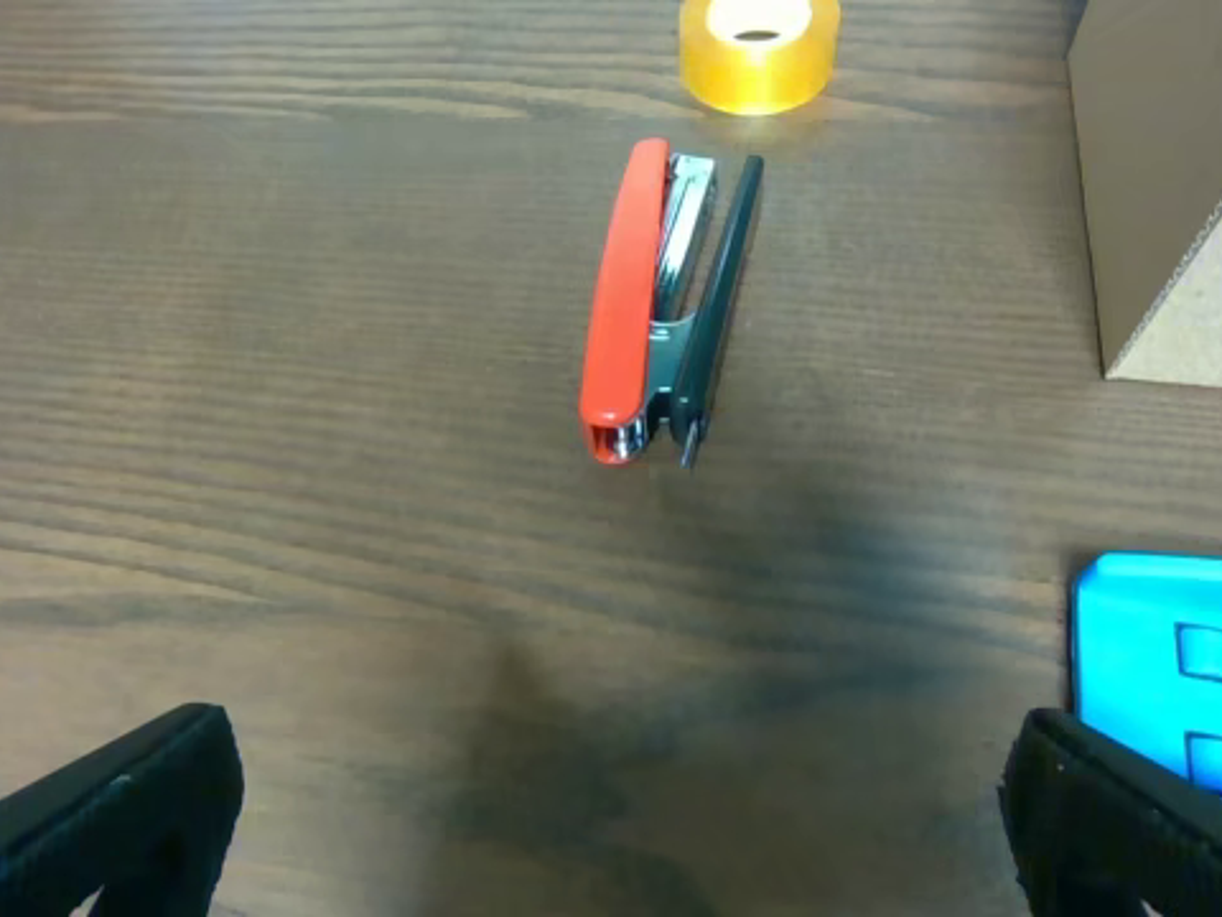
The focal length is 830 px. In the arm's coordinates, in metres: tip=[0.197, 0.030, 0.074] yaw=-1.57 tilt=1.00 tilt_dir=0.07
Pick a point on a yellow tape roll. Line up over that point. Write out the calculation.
Yellow tape roll: pixel (757, 42)
Spot straight below the gripper: (647, 842)
Gap right in the image ≈ 0.038 m
Gap up in the image ≈ 0.225 m
Image right, in the arm's axes = (cos(yaw), sin(yaw)) = (cos(-1.57), sin(-1.57)) = (0.001, -1.000)
Image up, in the arm's axes = (-sin(yaw), cos(yaw)) = (1.000, 0.001)
Move = gap right × image right + gap up × image up = 0.038 × (0.001, -1.000) + 0.225 × (1.000, 0.001) = (0.225, -0.038) m
New position = tip + move = (0.197, 0.030) + (0.225, -0.038) = (0.422, -0.008) m
Length of the move = √(0.225² + (-0.038)²) = 0.228 m
Already lined up (within 0.02 m)? 0.228 ≥ 0.02, so no
